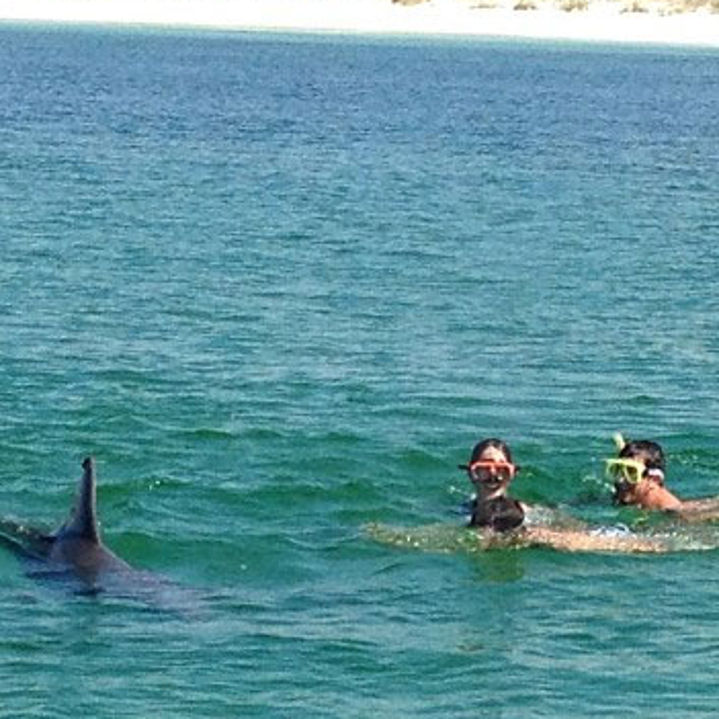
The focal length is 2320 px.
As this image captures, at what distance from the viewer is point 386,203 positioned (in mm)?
45153

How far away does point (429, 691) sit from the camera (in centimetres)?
1445

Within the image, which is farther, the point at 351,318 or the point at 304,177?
the point at 304,177

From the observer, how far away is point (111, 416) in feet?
74.7

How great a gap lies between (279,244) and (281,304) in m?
6.83

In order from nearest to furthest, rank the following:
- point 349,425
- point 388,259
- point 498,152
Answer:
1. point 349,425
2. point 388,259
3. point 498,152

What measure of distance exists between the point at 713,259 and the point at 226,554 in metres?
21.4

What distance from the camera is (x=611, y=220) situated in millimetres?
43481

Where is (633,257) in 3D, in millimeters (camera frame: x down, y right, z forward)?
(-1657, 4445, 37728)

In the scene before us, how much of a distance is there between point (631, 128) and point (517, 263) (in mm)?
36323

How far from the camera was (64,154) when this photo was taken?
55.0 metres

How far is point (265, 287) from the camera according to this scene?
3243 centimetres

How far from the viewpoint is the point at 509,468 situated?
17.5 meters

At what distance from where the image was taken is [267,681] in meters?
14.5

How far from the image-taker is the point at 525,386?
25266 mm

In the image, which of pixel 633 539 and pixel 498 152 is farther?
pixel 498 152

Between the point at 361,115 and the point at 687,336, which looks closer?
the point at 687,336

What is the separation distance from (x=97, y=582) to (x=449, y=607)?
2.51 meters

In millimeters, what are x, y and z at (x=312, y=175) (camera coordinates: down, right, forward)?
(-4054, -1038, 51195)

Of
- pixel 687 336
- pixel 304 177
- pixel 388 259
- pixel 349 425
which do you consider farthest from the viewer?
pixel 304 177

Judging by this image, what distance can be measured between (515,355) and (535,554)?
9495 mm

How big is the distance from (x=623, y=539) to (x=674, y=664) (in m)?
3.17

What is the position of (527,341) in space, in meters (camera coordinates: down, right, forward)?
(-0.23, 2.06, 28.55)
